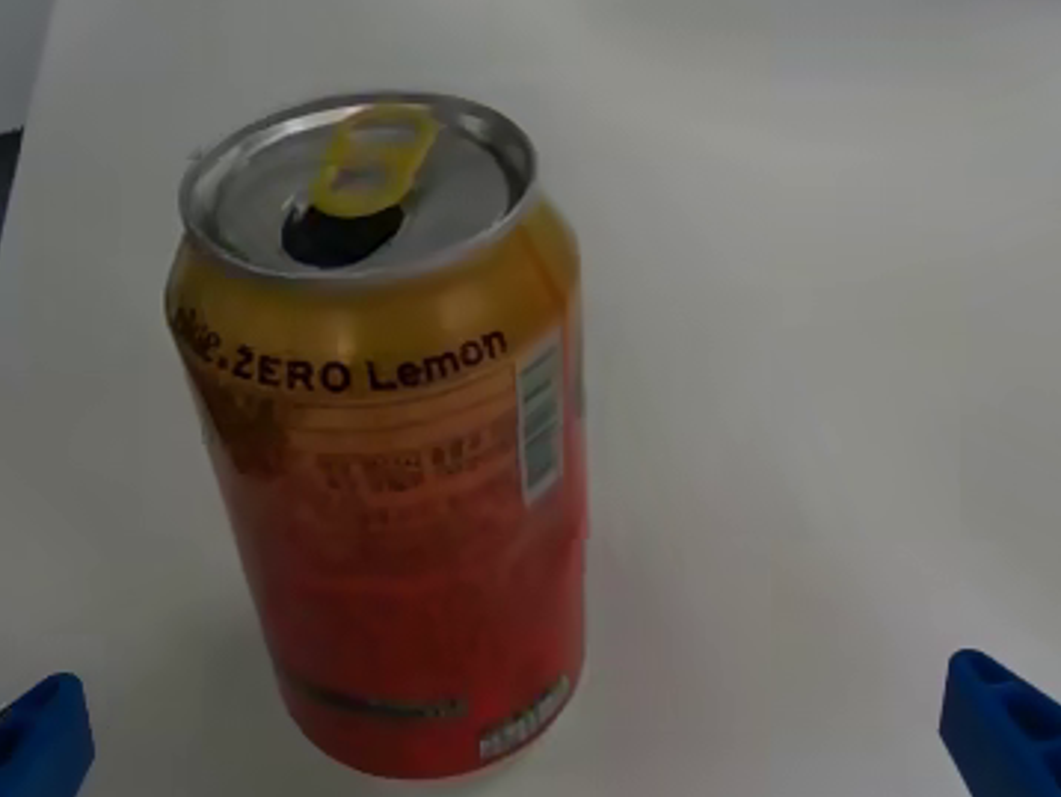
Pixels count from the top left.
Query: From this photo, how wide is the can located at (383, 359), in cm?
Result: 6.2cm
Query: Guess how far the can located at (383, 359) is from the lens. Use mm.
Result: 166mm
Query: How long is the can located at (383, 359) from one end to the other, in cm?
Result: 12.9cm
